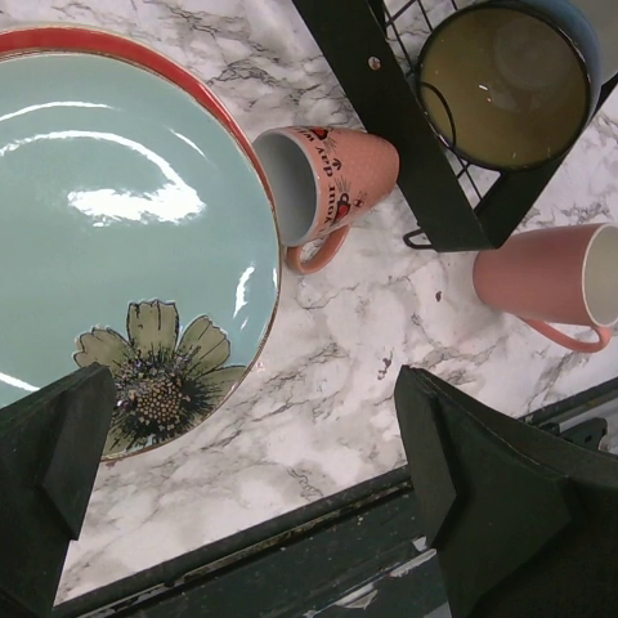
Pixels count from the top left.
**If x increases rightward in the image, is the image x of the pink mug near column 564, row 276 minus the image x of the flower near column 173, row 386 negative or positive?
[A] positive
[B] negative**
[A]

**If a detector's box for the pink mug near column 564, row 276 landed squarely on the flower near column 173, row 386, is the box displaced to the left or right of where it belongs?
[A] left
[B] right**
[A]

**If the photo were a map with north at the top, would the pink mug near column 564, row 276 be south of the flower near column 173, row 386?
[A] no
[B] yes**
[A]

